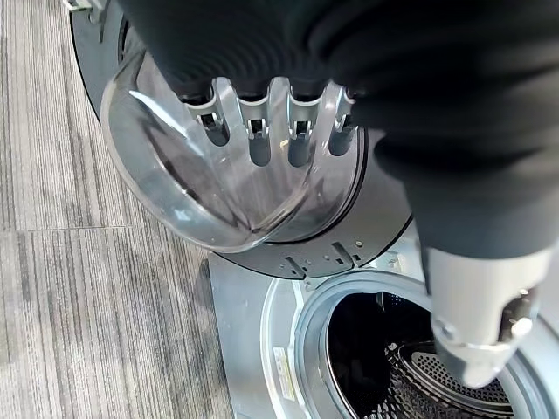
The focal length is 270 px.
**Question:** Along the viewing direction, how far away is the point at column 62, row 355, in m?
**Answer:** I'd estimate 0.468 m.

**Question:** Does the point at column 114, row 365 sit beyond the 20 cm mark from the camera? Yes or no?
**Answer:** yes

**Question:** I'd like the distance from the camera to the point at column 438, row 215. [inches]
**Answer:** The depth is 2.4 in.

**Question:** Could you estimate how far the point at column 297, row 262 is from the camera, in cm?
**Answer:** 38.7 cm or so.

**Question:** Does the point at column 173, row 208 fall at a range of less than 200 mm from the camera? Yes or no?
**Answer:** no

